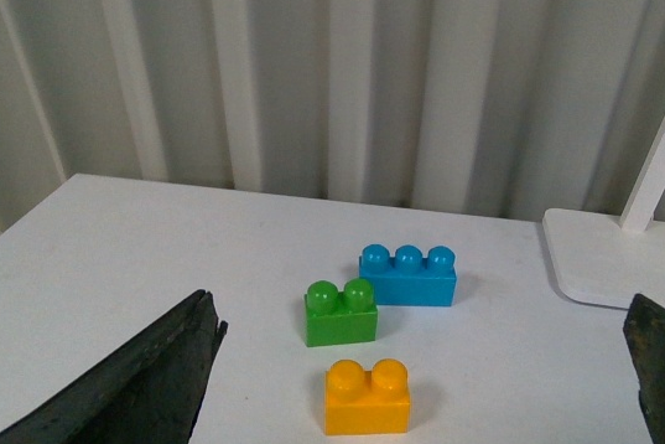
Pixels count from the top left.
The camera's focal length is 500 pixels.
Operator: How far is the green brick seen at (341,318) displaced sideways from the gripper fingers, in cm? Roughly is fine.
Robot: left 3 centimetres
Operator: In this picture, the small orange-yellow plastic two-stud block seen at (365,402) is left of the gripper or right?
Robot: left
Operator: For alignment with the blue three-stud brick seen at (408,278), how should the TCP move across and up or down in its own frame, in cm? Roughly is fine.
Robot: right 3 centimetres, then down 23 centimetres
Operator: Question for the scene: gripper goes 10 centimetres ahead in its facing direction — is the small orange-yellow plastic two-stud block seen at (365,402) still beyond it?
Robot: yes
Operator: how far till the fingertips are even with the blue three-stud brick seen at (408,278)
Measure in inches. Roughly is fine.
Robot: 12 inches
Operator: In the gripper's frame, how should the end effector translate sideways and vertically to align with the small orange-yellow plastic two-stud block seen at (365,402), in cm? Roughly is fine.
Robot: left 1 centimetre and down 23 centimetres
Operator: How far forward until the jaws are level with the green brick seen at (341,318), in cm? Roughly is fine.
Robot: 25 centimetres
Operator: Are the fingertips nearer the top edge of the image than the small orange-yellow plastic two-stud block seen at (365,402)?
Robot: yes
